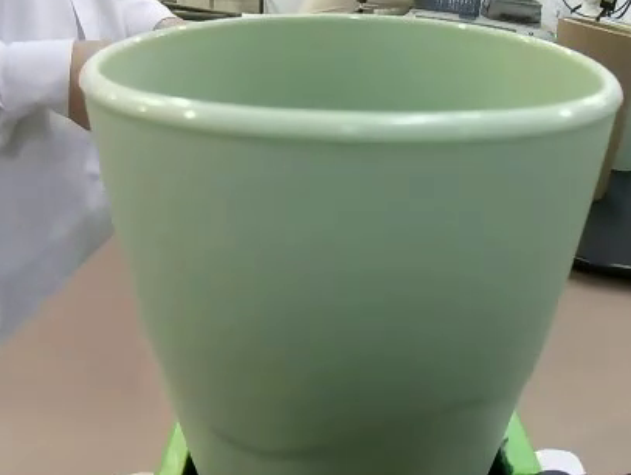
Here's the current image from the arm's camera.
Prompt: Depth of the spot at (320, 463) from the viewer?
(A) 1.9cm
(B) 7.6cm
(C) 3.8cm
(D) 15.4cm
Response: B

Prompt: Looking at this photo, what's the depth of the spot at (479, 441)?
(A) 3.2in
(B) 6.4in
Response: A

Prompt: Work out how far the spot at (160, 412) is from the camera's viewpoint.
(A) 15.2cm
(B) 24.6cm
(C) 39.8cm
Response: B

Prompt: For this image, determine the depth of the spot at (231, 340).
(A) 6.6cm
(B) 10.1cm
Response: A

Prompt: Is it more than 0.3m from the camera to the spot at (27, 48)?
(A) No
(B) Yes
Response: B

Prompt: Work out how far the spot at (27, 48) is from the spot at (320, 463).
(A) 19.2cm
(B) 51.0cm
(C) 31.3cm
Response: B

